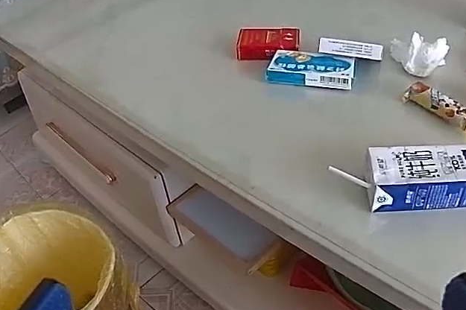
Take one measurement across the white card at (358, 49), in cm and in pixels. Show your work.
Physical size: about 8.7 cm
Endpoints: (318, 44), (383, 53)
Apparent size = sqrt((383 - 318)^2 + (53 - 44)^2) = 66 px
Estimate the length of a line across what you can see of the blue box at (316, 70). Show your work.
Physical size: about 11.4 cm
Endpoints: (267, 66), (354, 74)
Apparent size = sqrt((354 - 267)^2 + (74 - 66)^2) = 87 px
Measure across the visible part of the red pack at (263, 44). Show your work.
Physical size: about 9.1 cm
Endpoints: (235, 44), (299, 44)
Apparent size = 299 - 235 = 64 px
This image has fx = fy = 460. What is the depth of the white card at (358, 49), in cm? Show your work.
Distance = focal length * physical size / apparent size = 460 * 8.7 / 66 = 60.6 cm
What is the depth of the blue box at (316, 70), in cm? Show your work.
Distance = focal length * physical size / apparent size = 460 * 11.4 / 87 = 60.3 cm
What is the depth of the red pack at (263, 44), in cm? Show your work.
Distance = focal length * physical size / apparent size = 460 * 9.1 / 64 = 65.4 cm
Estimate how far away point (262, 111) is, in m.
0.56
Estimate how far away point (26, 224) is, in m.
0.68
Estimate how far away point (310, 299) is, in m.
0.76
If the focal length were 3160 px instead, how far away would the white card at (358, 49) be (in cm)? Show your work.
Distance = focal length * physical size / apparent size = 3160 * 8.7 / 66 = 416.5 cm
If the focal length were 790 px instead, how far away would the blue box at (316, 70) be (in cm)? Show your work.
Distance = focal length * physical size / apparent size = 790 * 11.4 / 87 = 103.5 cm
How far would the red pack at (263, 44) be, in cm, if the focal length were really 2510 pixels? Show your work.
Distance = focal length * physical size / apparent size = 2510 * 9.1 / 64 = 356.9 cm
